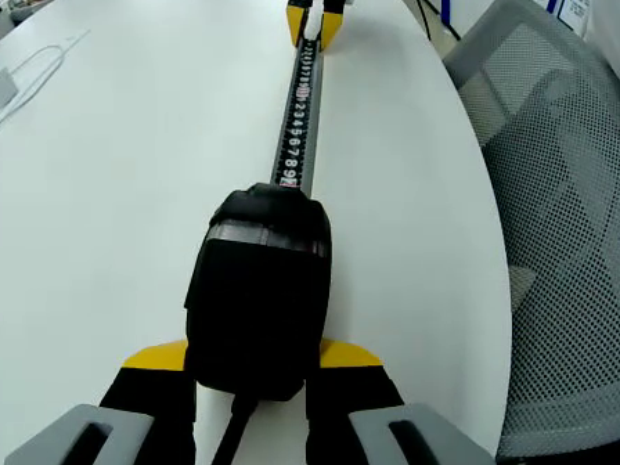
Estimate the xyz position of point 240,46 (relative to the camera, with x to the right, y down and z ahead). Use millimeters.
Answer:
(-76, -219, 289)

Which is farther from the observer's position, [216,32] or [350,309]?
[216,32]

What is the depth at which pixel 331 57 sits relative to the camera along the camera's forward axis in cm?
29.0

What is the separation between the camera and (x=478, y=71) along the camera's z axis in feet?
0.966

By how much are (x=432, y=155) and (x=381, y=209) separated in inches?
3.20

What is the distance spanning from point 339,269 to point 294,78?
180 millimetres

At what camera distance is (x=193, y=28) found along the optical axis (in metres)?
0.312

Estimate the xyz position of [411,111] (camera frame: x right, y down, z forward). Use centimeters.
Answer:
(10.4, -11.5, 25.9)

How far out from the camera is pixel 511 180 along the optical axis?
246mm

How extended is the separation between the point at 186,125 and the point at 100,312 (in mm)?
166

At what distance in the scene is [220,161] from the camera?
207 millimetres

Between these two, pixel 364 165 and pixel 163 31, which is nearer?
pixel 364 165

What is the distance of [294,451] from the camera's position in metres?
0.127

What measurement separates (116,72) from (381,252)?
347 millimetres

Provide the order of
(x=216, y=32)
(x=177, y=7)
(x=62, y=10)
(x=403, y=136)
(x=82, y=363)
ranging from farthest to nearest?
1. (x=62, y=10)
2. (x=177, y=7)
3. (x=216, y=32)
4. (x=403, y=136)
5. (x=82, y=363)

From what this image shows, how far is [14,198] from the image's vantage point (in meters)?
0.166

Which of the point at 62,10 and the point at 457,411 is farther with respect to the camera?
the point at 62,10

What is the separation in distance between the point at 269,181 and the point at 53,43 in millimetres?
567

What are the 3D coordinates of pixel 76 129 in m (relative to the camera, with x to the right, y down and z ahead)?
(-0.228, -0.100, 0.209)

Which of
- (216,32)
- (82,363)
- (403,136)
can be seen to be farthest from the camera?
(216,32)

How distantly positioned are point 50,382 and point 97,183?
0.160m

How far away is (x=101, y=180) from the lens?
18.8cm

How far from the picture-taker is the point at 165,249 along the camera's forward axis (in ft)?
0.563
